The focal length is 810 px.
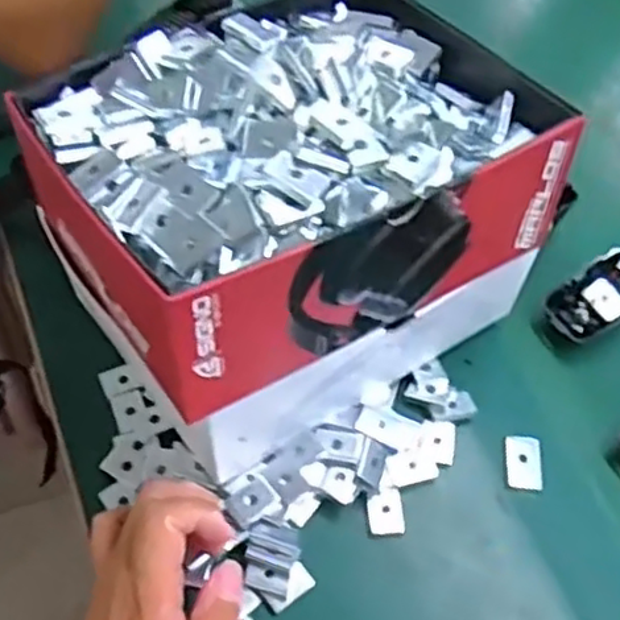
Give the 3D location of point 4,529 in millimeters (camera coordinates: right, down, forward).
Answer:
(-440, 316, 1137)

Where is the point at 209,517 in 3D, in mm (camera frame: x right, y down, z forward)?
(-51, 105, 404)

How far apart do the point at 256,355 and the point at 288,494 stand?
0.12 meters

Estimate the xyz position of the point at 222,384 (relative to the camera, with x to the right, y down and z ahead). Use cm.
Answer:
(-4.2, 3.6, 38.8)

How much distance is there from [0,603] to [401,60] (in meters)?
0.99

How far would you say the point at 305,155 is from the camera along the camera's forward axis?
39.7 cm

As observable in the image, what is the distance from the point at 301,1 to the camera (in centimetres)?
50.8

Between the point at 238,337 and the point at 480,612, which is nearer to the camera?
the point at 238,337

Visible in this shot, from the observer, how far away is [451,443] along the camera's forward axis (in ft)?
1.67

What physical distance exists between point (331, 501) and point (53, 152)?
0.25m

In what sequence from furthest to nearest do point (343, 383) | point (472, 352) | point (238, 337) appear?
point (472, 352), point (343, 383), point (238, 337)

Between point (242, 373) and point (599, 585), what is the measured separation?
250 mm

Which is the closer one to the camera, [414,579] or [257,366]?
[257,366]

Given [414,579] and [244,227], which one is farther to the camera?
[414,579]

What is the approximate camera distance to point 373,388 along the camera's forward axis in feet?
1.72

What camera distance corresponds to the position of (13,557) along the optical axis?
113.7 centimetres

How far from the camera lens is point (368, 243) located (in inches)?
14.97

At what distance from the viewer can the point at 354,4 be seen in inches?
19.70

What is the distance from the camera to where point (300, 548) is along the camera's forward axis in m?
0.46

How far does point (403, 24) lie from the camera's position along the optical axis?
1.614ft

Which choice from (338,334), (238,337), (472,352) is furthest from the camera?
(472,352)

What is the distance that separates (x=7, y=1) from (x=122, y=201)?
28.6 centimetres

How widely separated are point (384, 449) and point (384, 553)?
63 millimetres
